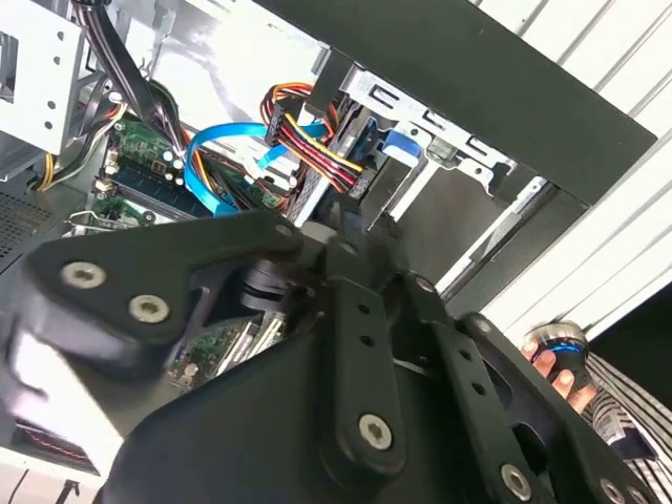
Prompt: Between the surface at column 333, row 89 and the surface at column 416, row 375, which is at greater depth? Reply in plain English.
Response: I'd go with the surface at column 333, row 89.

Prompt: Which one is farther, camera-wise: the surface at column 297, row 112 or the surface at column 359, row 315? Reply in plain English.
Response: The more distant is the surface at column 297, row 112.

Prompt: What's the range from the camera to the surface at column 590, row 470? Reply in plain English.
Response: 0.082 meters, roughly.

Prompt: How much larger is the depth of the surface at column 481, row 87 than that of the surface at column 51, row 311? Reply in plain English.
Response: 0.091 meters farther.

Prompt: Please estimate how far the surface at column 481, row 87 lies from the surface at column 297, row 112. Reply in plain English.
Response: The distance is about 0.082 meters.

